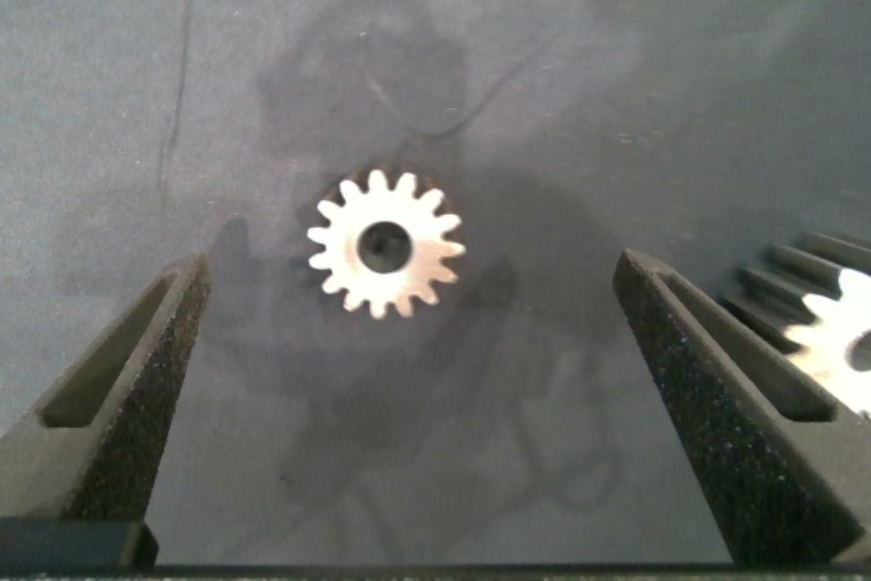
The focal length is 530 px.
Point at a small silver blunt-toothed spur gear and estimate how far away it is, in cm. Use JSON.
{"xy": [386, 244], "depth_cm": 14.4}
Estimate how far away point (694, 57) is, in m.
0.140
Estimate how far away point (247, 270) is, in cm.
16.8
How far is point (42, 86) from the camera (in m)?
0.151
